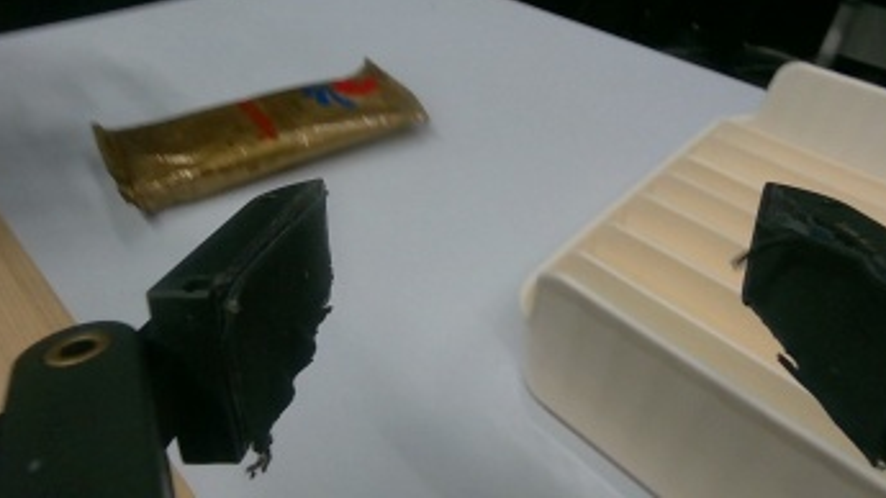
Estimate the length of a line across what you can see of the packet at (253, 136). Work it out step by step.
True size ≈ 19.3 cm
Edge pixels: (108, 171), (415, 99)
Size in pixels = √((415 − 108)² + (171 − 99)²) = 315 px
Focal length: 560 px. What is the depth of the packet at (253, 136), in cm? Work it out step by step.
Depth = focal length × true size ÷ size in pixels = 560 × 19.3 ÷ 315 = 34.3 cm
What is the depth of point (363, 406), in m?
0.23
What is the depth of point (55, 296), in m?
0.27
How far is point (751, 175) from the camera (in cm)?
28.7
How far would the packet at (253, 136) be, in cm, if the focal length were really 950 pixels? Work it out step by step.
Depth = focal length × true size ÷ size in pixels = 950 × 19.3 ÷ 315 = 58.2 cm
